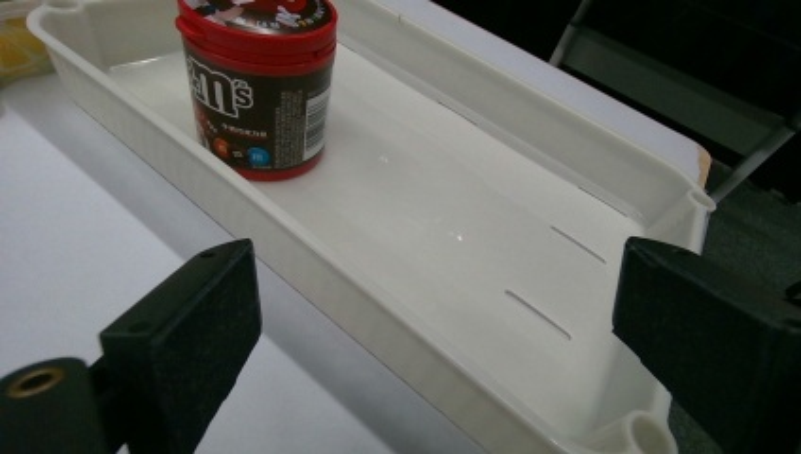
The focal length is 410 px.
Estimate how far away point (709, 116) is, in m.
1.308
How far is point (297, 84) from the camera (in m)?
0.173
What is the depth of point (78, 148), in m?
0.195
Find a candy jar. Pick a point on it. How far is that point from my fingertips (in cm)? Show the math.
Where the fingertips would meet: at (432, 250), depth ~ 11.2 cm
Candy jar: at (257, 86), depth ~ 16.7 cm
Forward = object depth - fingertip depth = 16.7 - 11.2 = 5.5 cm
Right of the fingertips ~ -6.7 cm
Down from the fingertips ~ -6.4 cm
Total distance = sqrt(forward**2 + right**2 + down**2) = sqrt(5.5**2 + (-6.7)**2 + (-6.4)**2) = 10.8 cm
